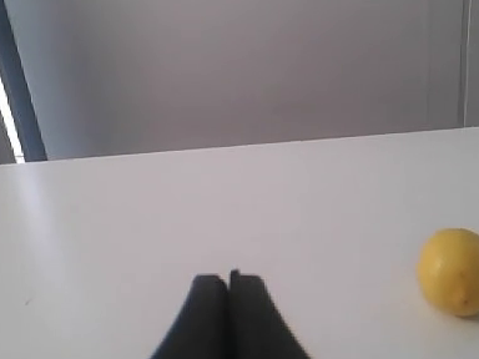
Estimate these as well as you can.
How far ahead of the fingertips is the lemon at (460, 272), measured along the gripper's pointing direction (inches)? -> 9.7
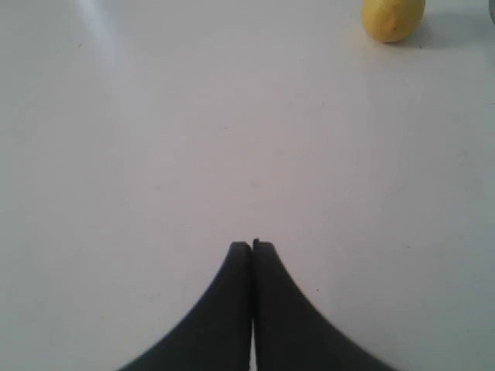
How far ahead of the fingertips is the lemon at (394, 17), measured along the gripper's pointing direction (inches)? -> 10.4
